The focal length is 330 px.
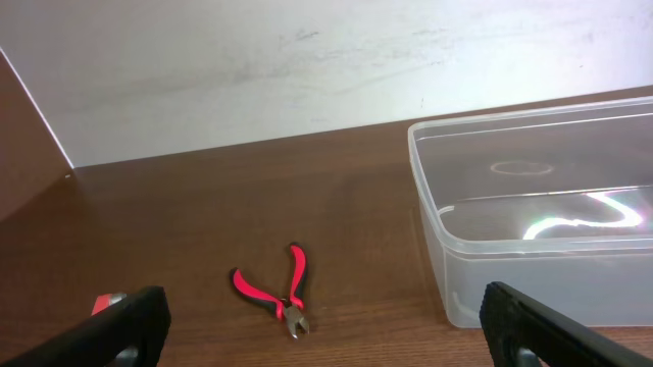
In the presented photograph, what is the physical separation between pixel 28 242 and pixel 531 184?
0.66 meters

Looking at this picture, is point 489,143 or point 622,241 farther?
point 489,143

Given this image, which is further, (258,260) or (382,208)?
(382,208)

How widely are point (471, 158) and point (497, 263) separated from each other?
0.17 m

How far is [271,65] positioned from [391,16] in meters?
0.21

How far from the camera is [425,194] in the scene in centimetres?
23.8

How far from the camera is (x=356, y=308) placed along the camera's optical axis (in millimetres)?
286

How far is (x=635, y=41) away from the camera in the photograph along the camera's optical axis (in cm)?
53.4

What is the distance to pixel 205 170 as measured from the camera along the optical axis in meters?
0.56

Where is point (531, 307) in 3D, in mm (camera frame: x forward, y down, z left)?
(75, 28, -47)

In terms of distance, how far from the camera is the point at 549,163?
351 mm

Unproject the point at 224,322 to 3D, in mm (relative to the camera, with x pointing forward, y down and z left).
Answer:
(294, 123, 92)

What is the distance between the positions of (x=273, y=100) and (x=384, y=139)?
0.21m

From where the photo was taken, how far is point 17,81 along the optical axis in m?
0.58

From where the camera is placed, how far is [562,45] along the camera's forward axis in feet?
1.76

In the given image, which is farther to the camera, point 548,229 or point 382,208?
point 382,208

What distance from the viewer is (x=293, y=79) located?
57.2 cm

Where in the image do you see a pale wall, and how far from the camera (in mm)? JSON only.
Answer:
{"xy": [305, 70], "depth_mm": 564}
